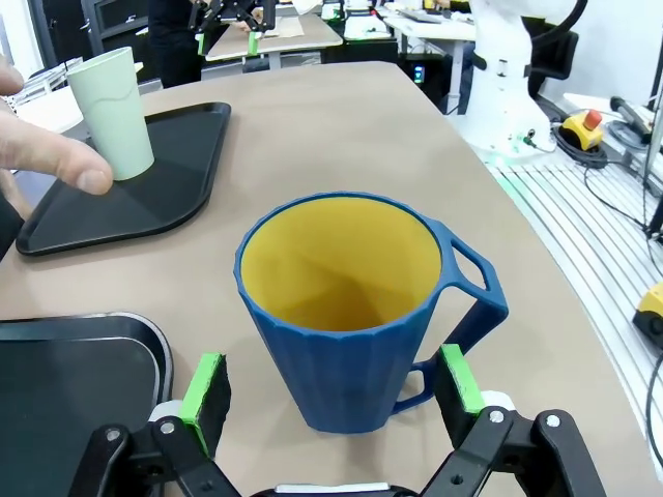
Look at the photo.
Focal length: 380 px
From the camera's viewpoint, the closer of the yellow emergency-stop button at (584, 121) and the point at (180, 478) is the point at (180, 478).
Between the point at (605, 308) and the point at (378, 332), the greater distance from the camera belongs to the point at (605, 308).
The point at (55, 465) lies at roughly 17 cm from the camera.
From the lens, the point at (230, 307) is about 27 cm away.
